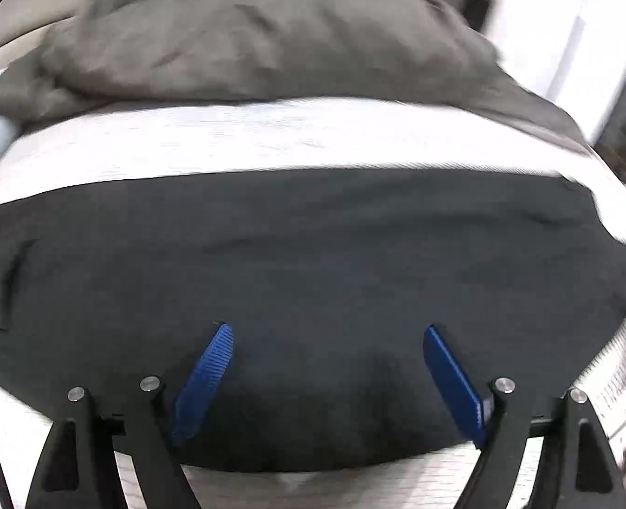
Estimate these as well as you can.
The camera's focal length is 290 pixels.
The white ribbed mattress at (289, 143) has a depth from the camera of fourteen inches.
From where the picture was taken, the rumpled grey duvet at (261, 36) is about fifteen inches away.
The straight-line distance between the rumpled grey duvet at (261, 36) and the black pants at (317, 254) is seventeen inches.
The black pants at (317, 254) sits eight inches from the camera.
